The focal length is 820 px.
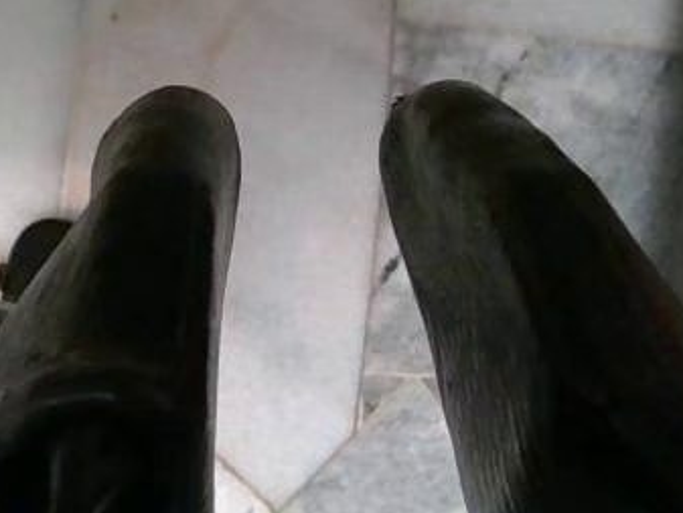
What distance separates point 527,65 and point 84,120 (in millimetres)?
361

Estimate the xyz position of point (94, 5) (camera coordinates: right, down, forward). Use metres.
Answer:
(-0.187, -0.191, 0.598)

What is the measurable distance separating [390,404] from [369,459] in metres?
0.049

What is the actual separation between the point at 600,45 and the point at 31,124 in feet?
1.531

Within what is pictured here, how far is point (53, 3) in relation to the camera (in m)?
0.591

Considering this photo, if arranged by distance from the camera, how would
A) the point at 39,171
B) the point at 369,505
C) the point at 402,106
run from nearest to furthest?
the point at 402,106 → the point at 39,171 → the point at 369,505

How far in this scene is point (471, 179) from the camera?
7.9 cm

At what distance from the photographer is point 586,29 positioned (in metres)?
0.698

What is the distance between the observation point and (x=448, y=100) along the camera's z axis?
0.305ft

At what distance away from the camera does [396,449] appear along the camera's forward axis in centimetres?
70.4

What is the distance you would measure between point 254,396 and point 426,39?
31.9cm

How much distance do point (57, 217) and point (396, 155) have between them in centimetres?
55.7

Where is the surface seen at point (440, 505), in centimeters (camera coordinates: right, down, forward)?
(8.2, 20.9, 72.1)

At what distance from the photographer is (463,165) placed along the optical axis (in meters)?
0.081

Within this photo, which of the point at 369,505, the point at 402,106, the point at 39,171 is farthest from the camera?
the point at 369,505

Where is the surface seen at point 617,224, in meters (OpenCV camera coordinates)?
(0.023, -0.003, 0.073)

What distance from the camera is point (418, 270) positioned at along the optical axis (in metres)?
0.092

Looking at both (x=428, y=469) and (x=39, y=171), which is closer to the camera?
(x=39, y=171)

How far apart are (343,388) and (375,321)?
0.061 meters

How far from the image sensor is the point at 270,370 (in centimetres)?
66.9

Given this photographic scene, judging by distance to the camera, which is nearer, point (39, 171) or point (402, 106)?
point (402, 106)

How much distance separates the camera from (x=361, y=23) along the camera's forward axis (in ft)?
2.135
